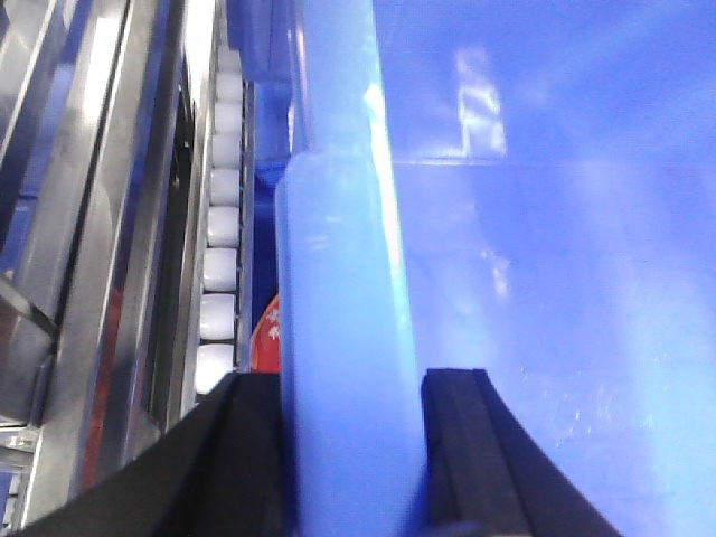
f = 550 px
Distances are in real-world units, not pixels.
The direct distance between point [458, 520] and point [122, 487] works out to 43 mm.
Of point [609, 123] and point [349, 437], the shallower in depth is point [349, 437].
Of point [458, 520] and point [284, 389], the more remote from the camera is point [284, 389].
